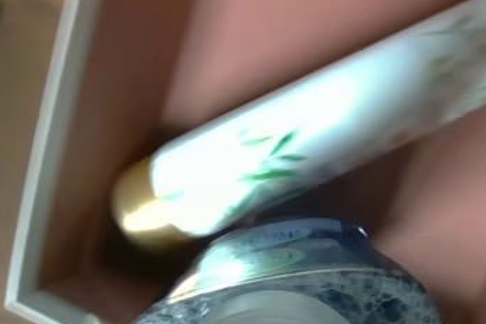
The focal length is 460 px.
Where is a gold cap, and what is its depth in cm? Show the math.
Position in the image: (141, 211)
Opposite edges: (121, 173), (166, 249)
Span in the image = √((166 - 121)² + (249 - 173)²) = 88 px
Physical span ≈ 4.2 cm
Depth = focal length × physical span / span in the image = 460 × 4.2 / 88 = 22.0 cm
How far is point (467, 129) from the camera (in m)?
0.218
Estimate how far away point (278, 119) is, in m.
0.182
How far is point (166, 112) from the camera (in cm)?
24.7
